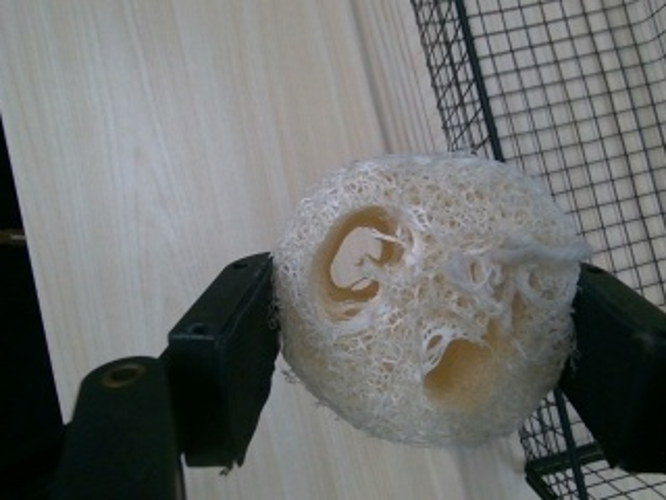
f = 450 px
Camera distance of the spot at column 602, row 313? No need to be exact. Tell me briefly.

It's about 7 centimetres away.

How far back from the lens is the spot at column 127, row 28? No need to be exact. Tell me briefly.

It's roughly 27 centimetres from the lens.

the spot at column 540, row 140 further from lens than the spot at column 13, row 321
Reply YES or NO.

NO

From this vantage point, how far off is the spot at column 610, row 121? No need to be exact. Tell me briefly.

The spot at column 610, row 121 sits about 26 centimetres away.

For the spot at column 408, row 467 and the spot at column 637, row 359, which is farther from the camera? Tell me briefly.

Farther: the spot at column 408, row 467

How far from the spot at column 127, row 28 is the spot at column 637, row 359? No need to be exact. Tell me briefly.

Estimated: 30 centimetres.

How much distance lies between the spot at column 408, row 467 and the spot at column 13, row 321, point to point? No need to be exact. Tell me briefly.

approx 32 centimetres

